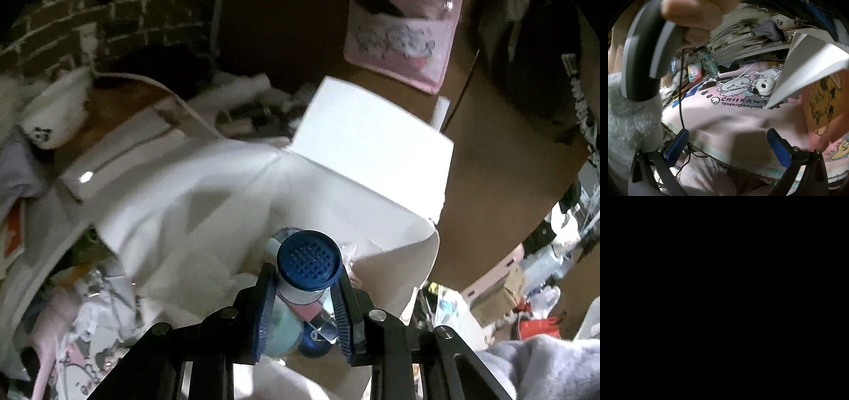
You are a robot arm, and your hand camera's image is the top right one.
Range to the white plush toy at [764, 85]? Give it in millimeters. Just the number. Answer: 196
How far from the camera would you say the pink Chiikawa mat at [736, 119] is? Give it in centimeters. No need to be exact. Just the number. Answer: 18
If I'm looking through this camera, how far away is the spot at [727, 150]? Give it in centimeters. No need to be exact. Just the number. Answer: 14
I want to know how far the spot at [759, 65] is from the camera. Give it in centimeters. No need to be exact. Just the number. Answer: 29
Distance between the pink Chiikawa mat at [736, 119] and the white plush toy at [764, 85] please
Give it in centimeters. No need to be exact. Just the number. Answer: 10
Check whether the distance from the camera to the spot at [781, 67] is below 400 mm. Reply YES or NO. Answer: YES
